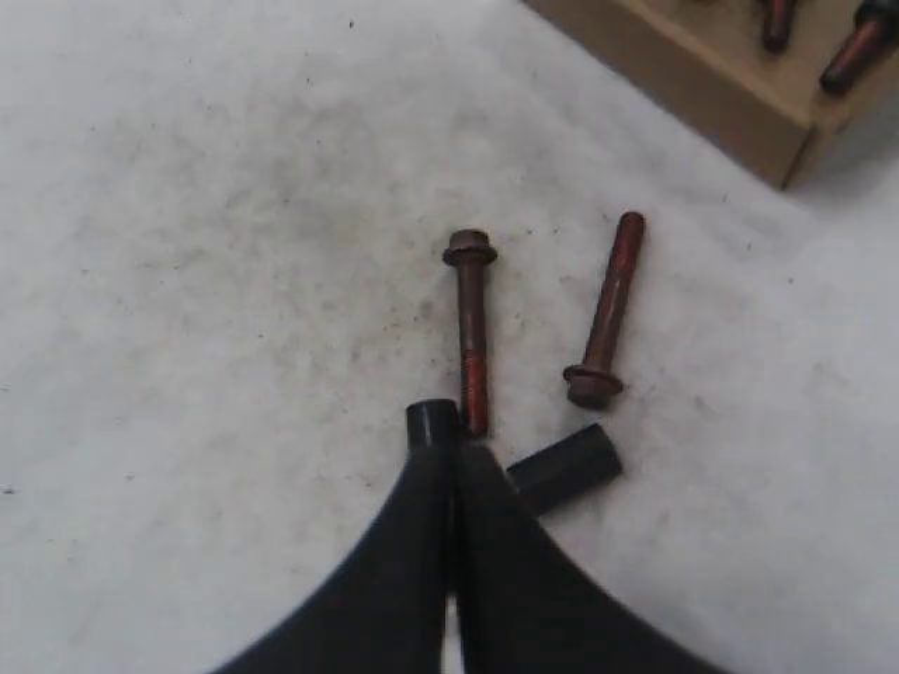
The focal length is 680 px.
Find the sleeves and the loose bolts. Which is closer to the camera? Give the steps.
Sleeves: pixel (565, 469), depth ≈ 21.4 cm
Loose bolts: pixel (471, 330), depth ≈ 23.9 cm
Depths: 21.4 < 23.9
Closer: sleeves
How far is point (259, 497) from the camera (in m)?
0.24
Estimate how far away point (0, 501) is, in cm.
24.7
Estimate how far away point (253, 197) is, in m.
0.28
